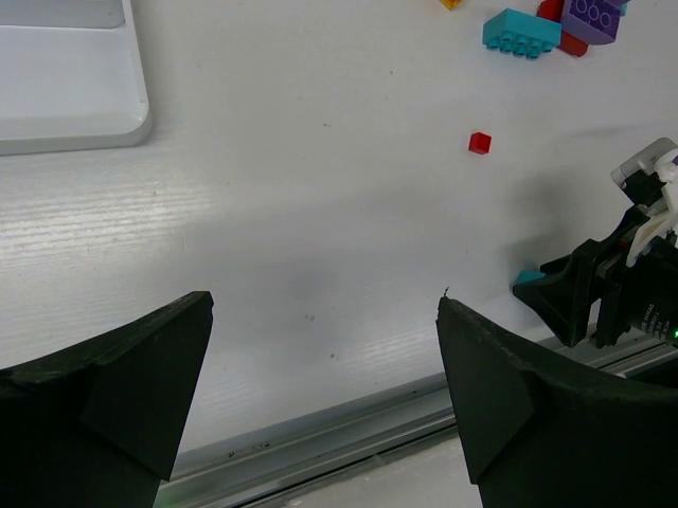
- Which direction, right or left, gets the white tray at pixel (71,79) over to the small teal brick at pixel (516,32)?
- Right.
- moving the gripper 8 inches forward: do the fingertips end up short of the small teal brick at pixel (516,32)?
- Yes.
